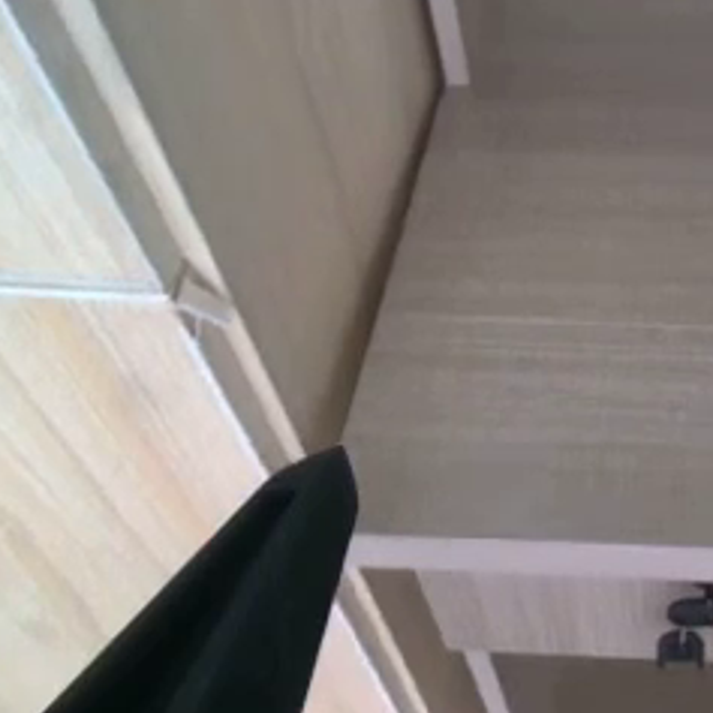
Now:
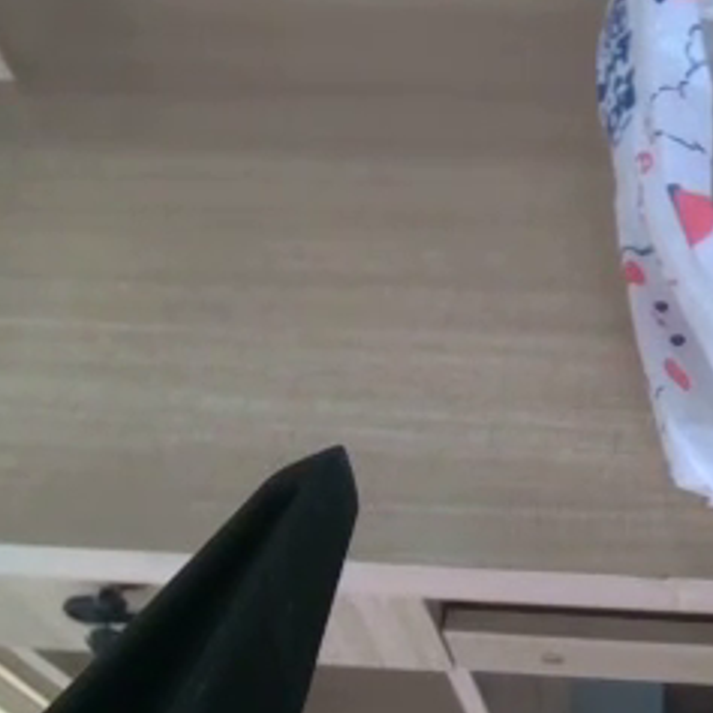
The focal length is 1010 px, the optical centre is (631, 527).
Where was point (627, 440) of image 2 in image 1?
out of view
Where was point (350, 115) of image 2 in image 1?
out of view
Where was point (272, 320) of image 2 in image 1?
out of view
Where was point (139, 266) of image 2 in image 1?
[678, 268]
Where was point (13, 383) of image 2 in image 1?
[601, 384]
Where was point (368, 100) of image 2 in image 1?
out of view
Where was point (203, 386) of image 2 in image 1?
out of view
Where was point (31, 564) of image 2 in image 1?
[677, 564]
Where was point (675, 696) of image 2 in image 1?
out of view
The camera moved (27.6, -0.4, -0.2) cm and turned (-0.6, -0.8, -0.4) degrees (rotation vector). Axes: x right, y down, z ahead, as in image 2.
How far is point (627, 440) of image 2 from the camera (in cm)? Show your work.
In image 1: out of view, so can't triangulate
Depth by eye ≈ 43.8 cm
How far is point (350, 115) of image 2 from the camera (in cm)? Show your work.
In image 1: out of view, so can't triangulate
Depth by eye ≈ 56.6 cm
